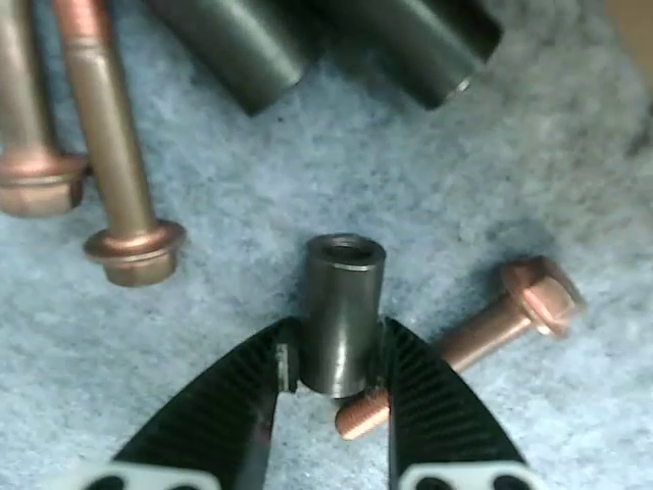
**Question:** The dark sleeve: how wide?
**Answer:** 1.8 cm

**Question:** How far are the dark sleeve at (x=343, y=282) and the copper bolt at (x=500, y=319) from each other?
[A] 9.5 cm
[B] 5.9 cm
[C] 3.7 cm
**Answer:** [C] 3.7 cm

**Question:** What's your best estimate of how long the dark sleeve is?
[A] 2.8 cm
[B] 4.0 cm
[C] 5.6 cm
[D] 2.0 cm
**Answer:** [B] 4.0 cm

